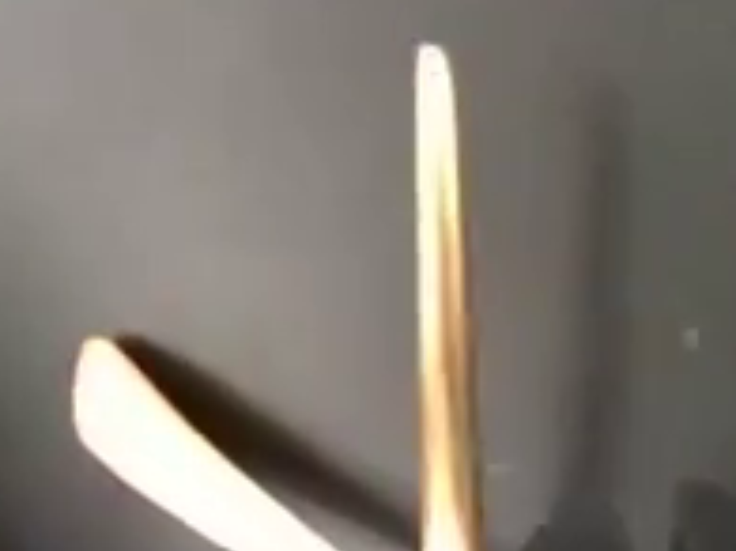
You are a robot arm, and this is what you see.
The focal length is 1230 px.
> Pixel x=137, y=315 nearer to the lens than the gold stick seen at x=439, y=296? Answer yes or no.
no
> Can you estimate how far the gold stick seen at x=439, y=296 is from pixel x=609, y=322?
about 0.8 in
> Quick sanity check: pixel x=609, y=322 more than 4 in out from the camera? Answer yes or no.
yes
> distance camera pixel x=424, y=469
about 6.4 in
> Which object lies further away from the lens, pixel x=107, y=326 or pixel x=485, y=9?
pixel x=107, y=326
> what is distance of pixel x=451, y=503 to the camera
about 5.8 in
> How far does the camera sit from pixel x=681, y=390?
about 5.5 in
